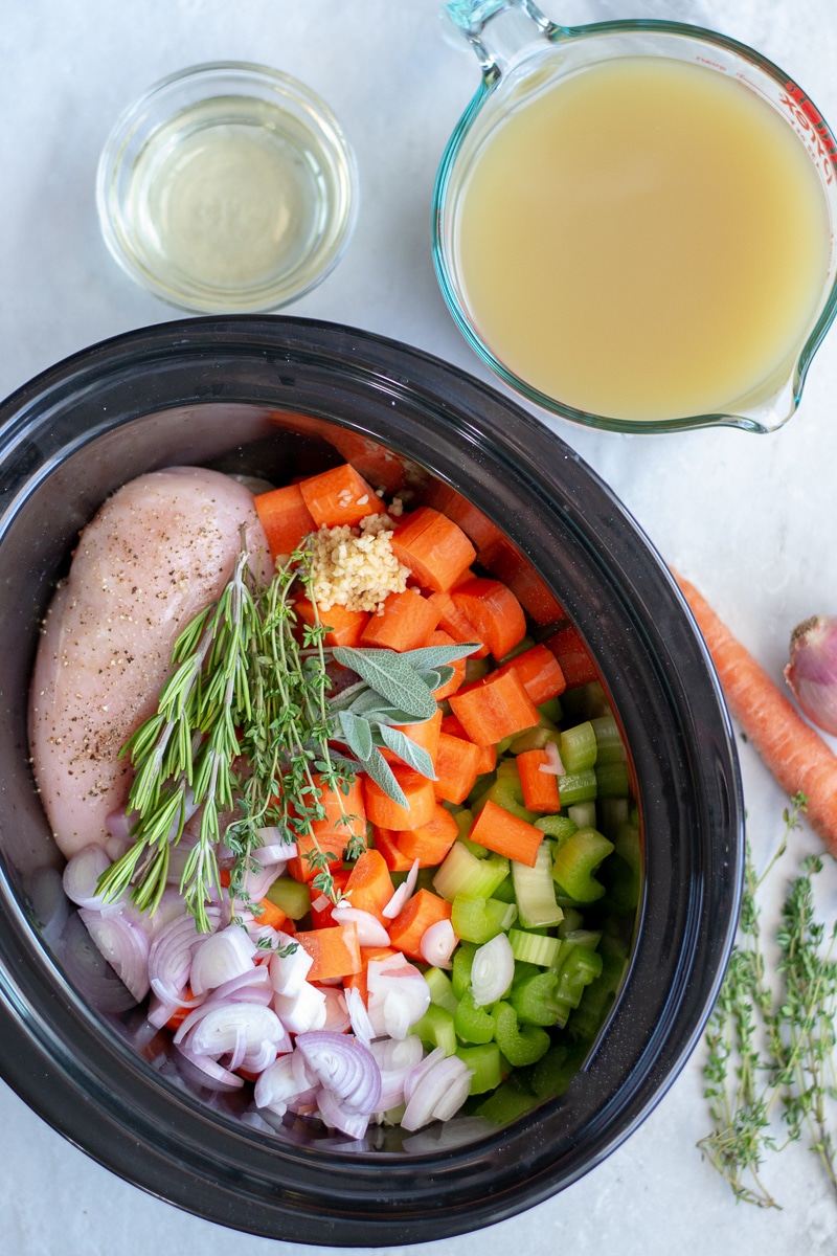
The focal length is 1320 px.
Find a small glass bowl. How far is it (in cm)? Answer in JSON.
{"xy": [227, 189], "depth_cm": 51.9}
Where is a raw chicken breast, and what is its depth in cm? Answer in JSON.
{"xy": [127, 633], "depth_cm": 47.6}
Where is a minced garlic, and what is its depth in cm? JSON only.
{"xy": [356, 565], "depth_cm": 47.0}
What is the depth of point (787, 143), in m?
0.465
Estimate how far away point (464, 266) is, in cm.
47.5
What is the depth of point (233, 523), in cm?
48.5
